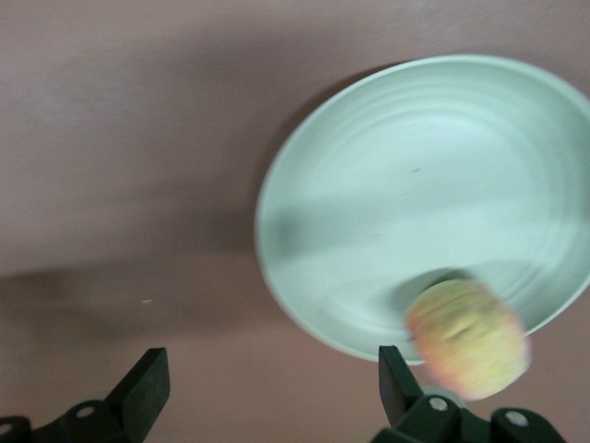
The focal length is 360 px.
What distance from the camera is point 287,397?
0.358m

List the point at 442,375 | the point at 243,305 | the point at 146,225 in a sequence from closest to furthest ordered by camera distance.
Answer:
the point at 442,375 → the point at 146,225 → the point at 243,305

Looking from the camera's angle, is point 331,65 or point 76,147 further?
point 76,147

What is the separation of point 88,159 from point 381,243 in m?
0.222

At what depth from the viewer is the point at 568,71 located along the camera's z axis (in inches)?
8.00

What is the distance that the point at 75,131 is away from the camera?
250mm

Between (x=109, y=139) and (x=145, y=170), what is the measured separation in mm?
31

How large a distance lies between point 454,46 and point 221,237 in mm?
202

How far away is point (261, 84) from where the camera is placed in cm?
22.3

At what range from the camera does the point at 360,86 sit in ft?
0.662

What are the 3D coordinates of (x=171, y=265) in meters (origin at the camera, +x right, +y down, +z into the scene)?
(-0.104, 0.035, 0.296)

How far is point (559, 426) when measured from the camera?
33.8cm

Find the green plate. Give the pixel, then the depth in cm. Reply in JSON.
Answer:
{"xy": [387, 194], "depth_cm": 24.4}

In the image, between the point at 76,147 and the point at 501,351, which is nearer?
the point at 501,351

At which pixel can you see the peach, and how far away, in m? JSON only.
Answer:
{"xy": [467, 337], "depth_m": 0.227}

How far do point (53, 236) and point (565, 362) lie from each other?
44.7 centimetres

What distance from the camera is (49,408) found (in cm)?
40.7

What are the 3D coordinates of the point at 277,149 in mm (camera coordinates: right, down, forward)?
(-13, -50, 242)

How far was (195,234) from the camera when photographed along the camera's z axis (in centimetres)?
28.0
